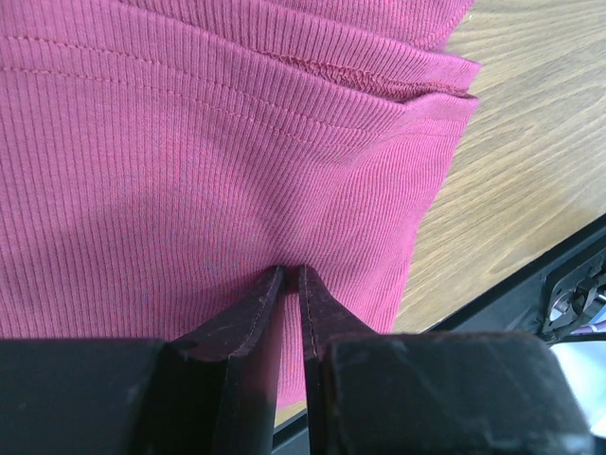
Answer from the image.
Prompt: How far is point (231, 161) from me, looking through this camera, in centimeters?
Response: 12

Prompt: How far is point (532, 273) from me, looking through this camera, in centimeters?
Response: 29

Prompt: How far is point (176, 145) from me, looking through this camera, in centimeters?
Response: 11

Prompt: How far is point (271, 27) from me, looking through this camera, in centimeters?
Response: 10

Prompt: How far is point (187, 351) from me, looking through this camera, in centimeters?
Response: 7

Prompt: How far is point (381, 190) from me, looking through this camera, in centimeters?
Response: 15

